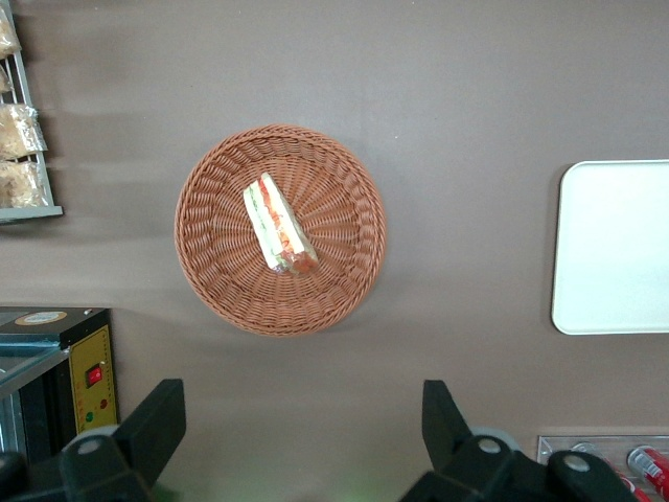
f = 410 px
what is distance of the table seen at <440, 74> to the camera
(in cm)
57.6
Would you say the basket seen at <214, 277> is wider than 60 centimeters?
No
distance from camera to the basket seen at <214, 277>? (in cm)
60.1
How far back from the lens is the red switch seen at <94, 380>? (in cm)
58.3
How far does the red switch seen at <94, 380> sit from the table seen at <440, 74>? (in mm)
664
